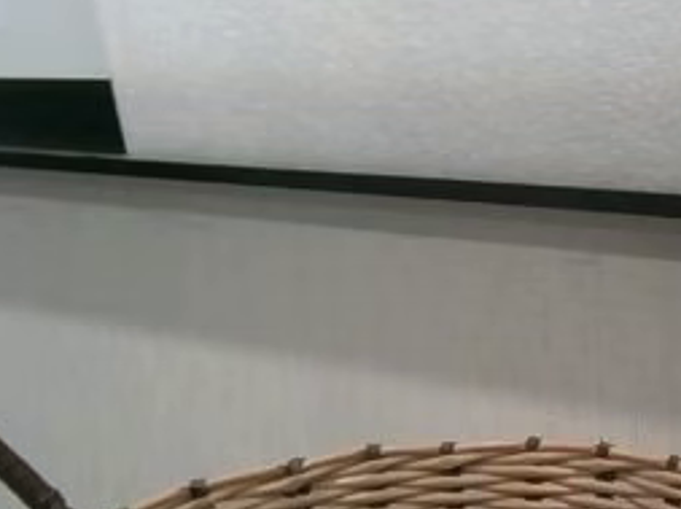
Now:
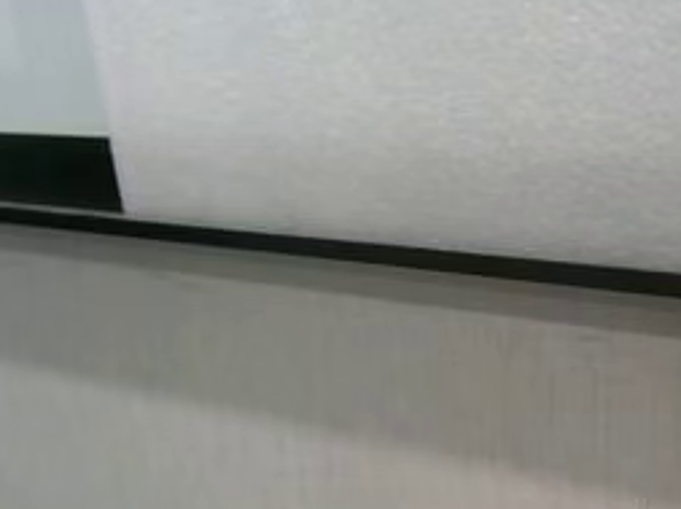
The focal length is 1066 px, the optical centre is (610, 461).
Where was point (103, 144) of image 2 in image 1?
[104, 85]
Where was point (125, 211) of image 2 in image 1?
[127, 151]
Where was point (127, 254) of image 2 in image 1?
[130, 194]
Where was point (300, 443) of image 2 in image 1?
[302, 375]
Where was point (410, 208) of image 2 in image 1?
[405, 140]
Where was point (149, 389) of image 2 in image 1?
[153, 328]
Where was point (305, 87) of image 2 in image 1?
[301, 23]
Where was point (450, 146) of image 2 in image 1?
[442, 77]
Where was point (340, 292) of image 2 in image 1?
[338, 225]
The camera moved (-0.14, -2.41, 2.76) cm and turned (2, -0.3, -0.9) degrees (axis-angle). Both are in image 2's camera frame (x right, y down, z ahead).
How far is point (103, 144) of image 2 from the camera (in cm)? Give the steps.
Match in image 1: (104, 85)
Lens distortion: small
Without the rotation = (104, 85) rotated by (-2, 0.3, 0.9) degrees = (122, 119)
Disparity in y = 119 - 144 = -25 px
Pixels from centre = 119 - 461 = -342 px
Depth = (focal length * move down - pixels from centre * move ahead) / disparity = (1066 * (-2.41) - (-342) * 2.76) / (-25) = (-2569.06 - (-943.92)) / (-25) = -1625.14 / (-25) = 65.0 cm
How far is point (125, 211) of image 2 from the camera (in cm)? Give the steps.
Match in image 1: (127, 151)
Lens distortion: small
Without the rotation = (127, 151) rotated by (-2, 0.3, 0.9) degrees = (143, 184)
Disparity in y = 184 - 211 = -27 px
Pixels from centre = 184 - 461 = -277 px
Depth = (focal length * move down - pixels from centre * move ahead) / disparity = (1066 * (-2.41) - (-277) * 2.76) / (-27) = (-2569.06 - (-764.52)) / (-27) = -1804.54 / (-27) = 66.8 cm
